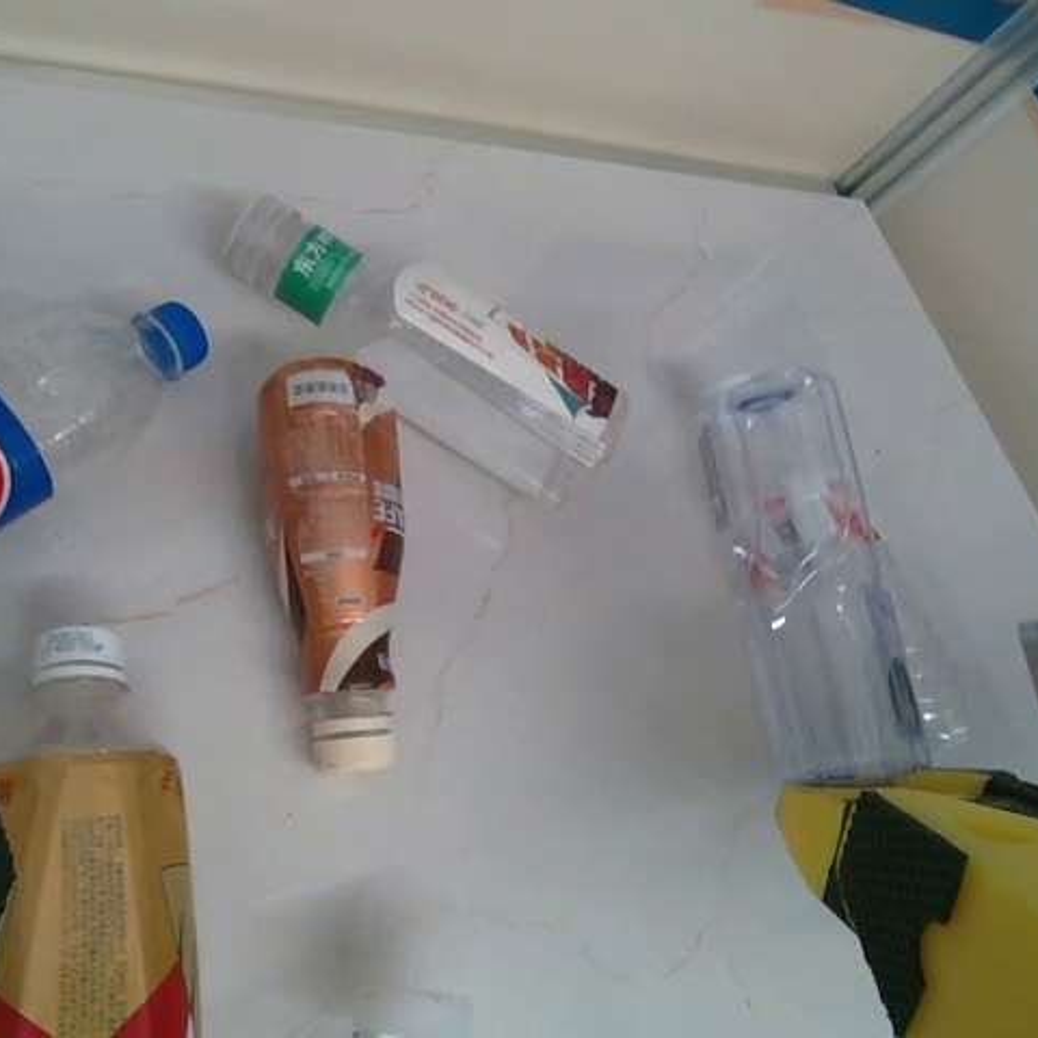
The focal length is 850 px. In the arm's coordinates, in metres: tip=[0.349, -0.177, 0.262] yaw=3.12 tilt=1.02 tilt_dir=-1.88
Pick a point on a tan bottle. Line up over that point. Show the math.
Tan bottle: at (329, 437)
Spot straight below the gripper: (152, 931)
Offset right in the image ≈ 0.044 m
Offset up in the image ≈ 0.178 m
Image right, in the arm's axes = (cos(yaw), sin(yaw)) = (cos(3.12), sin(3.12)) = (-1.000, 0.022)
Image up, in the arm's axes = (-sin(yaw), cos(yaw)) = (-0.022, -1.000)
Move = offset right × image right + offset up × image up = 0.044 × (-1.000, 0.022) + 0.178 × (-0.022, -1.000) = (-0.048, -0.177) m
Goal = tip + move = (0.349, -0.177) + (-0.048, -0.177) = (0.301, -0.354) m
Distance to move = √((-0.048)² + (-0.177)²) = 0.183 m
Lined up before the move (within 0.02 m)? 0.183 ≥ 0.02, so no
